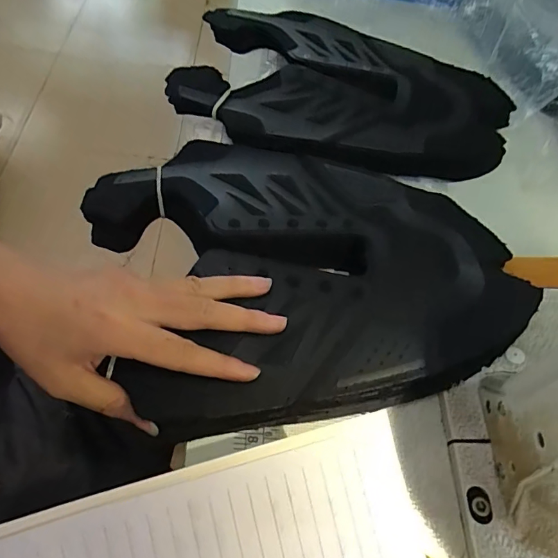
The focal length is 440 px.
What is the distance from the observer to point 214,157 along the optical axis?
1.157 feet

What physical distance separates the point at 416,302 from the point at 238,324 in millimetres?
114

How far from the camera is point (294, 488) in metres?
0.179

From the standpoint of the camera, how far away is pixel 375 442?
19.3 cm

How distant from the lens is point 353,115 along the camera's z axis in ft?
1.285

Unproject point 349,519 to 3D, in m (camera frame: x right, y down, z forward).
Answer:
(0.030, 0.102, 0.182)

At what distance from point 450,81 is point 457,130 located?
0.258 ft

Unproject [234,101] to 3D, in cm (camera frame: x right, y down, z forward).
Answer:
(-4.1, -16.0, 40.0)

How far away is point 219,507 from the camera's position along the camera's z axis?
0.171 meters

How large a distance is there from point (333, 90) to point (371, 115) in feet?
0.150

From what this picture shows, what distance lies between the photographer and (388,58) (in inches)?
18.25

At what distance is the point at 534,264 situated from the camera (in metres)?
0.347

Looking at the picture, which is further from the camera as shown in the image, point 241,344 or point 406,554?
point 241,344

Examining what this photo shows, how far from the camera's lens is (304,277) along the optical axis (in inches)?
11.14

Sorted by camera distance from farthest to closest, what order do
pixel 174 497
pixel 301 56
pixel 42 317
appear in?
1. pixel 301 56
2. pixel 42 317
3. pixel 174 497

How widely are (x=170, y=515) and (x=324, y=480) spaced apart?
0.064 meters

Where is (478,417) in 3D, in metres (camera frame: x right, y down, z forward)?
(0.122, 0.085, 0.268)

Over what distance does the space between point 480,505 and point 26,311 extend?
0.266 metres

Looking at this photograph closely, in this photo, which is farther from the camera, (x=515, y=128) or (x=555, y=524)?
(x=515, y=128)

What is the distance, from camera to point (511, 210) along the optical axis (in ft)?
1.293

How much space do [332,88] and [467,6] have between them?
0.550 feet

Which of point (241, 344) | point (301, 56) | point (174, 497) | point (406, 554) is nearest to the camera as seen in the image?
point (174, 497)
